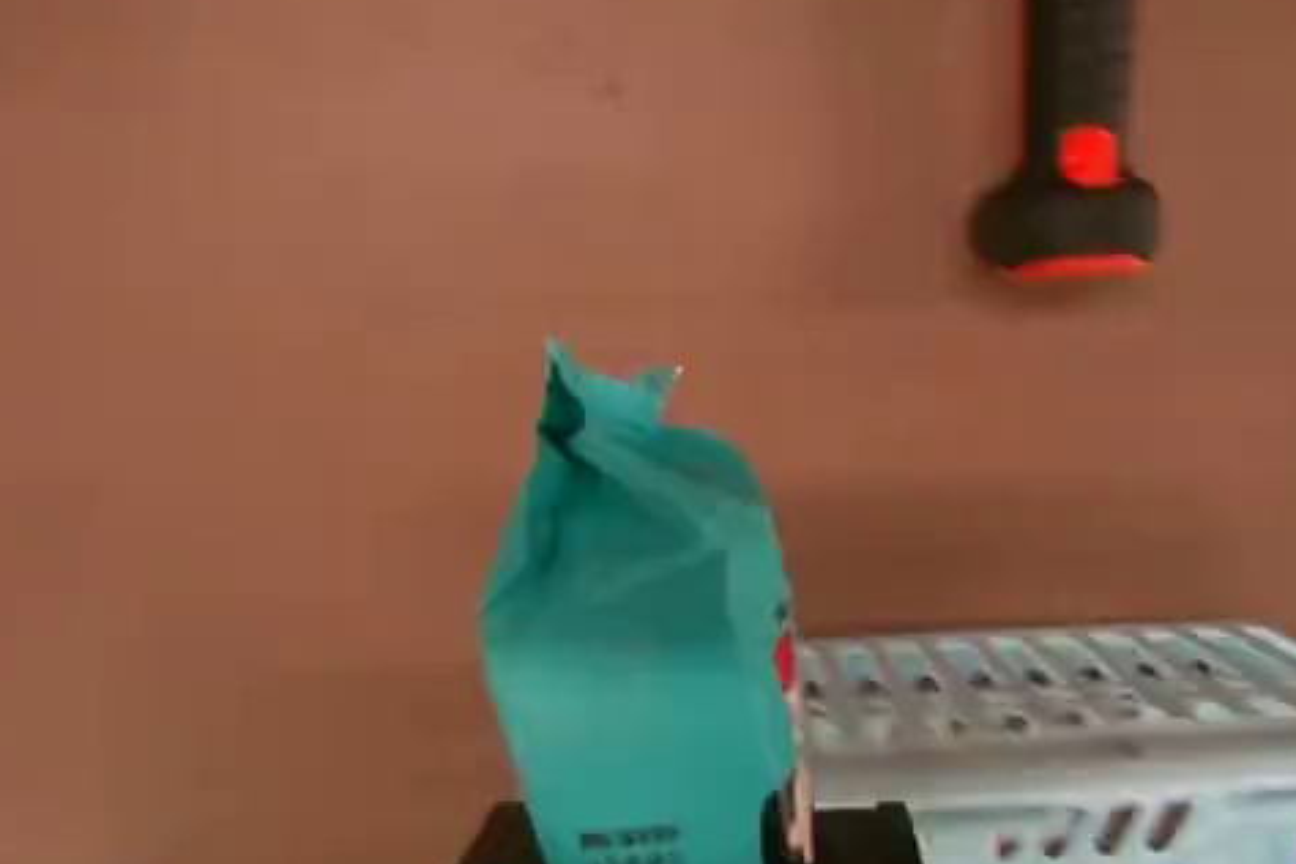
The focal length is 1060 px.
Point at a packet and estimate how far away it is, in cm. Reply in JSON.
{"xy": [635, 608], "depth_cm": 10.3}
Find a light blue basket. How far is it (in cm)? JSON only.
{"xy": [1207, 807], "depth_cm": 23.4}
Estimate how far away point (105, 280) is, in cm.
36.5
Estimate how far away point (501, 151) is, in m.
0.36
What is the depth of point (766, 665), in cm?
10.6
